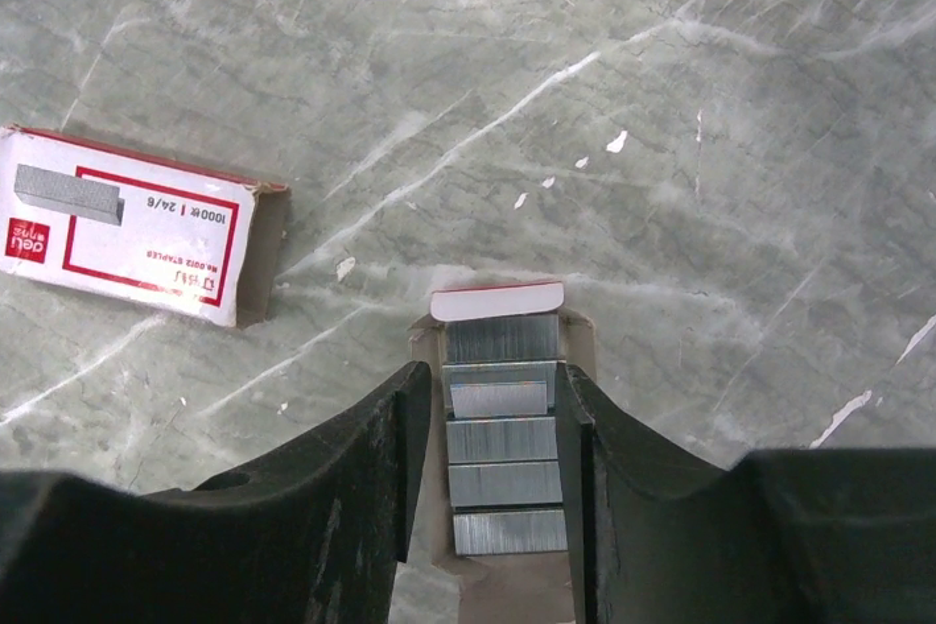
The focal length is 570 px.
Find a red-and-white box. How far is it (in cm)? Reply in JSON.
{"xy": [116, 222], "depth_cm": 14.5}
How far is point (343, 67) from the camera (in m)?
0.154
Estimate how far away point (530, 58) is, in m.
0.153
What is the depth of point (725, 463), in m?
0.166
